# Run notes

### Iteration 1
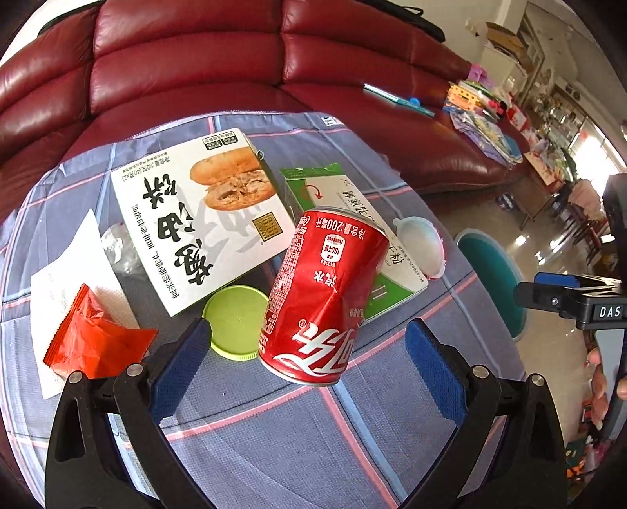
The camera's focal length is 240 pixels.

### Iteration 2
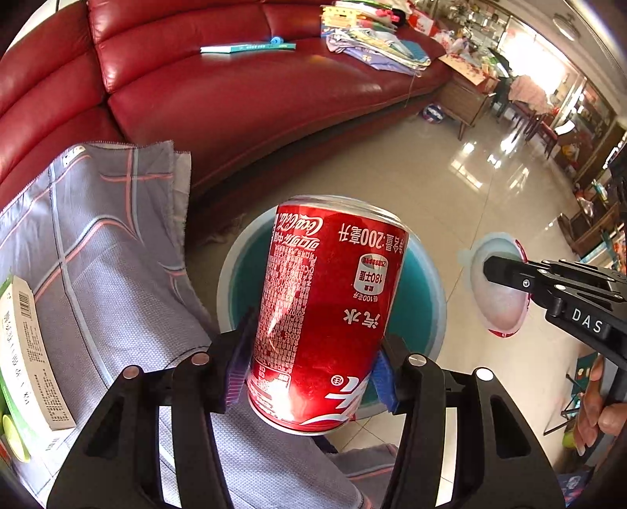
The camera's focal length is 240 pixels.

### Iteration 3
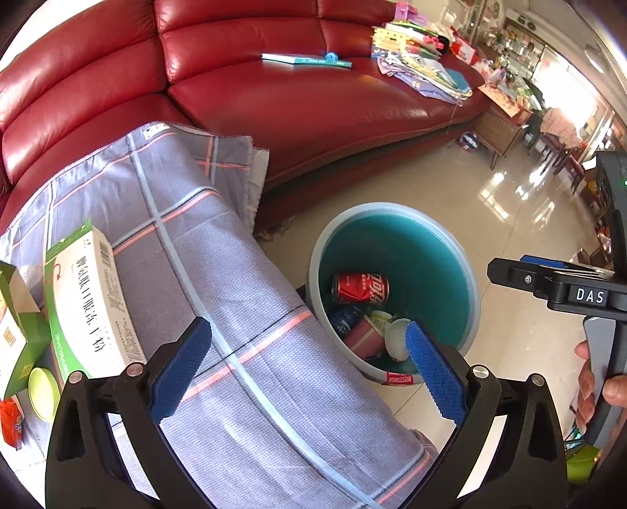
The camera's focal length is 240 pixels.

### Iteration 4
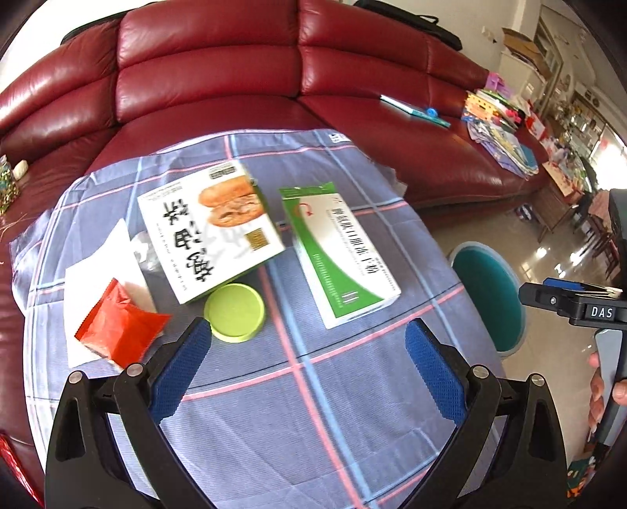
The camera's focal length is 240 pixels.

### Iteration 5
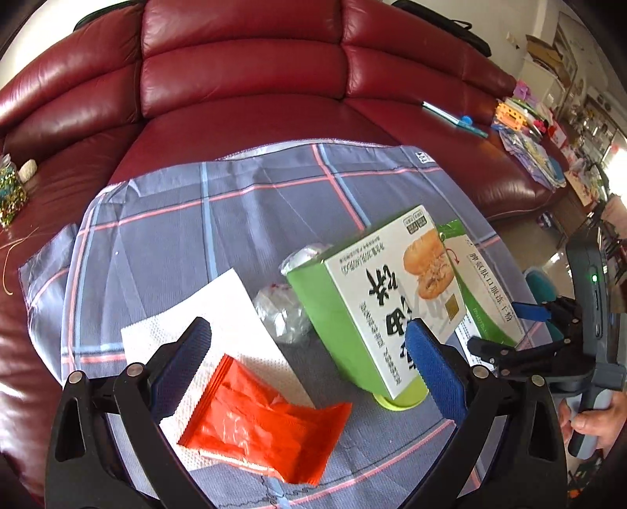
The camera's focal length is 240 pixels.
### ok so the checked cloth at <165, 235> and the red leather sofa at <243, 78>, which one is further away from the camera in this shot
red leather sofa

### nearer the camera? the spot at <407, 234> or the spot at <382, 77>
spot at <407, 234>

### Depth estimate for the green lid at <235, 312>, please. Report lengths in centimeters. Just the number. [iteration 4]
20.6

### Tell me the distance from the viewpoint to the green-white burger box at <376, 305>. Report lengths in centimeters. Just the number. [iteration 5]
12.5

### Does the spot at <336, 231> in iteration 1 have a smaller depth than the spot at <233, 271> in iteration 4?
Yes.

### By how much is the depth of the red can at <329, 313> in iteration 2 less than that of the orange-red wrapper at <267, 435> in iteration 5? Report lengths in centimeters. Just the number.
3.4

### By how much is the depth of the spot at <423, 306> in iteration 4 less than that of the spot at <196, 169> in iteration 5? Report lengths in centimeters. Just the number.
4.3

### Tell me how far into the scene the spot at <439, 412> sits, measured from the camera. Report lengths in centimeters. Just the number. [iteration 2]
5.0

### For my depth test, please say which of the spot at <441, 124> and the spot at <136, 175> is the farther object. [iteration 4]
spot at <441, 124>

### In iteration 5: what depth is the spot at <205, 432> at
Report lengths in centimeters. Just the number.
12.3

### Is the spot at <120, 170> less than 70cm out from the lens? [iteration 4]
Yes.

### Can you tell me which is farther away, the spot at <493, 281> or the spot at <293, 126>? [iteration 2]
spot at <293, 126>

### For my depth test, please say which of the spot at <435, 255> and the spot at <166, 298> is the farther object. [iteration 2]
spot at <435, 255>

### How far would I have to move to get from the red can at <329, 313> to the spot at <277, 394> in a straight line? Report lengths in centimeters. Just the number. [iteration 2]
4.1

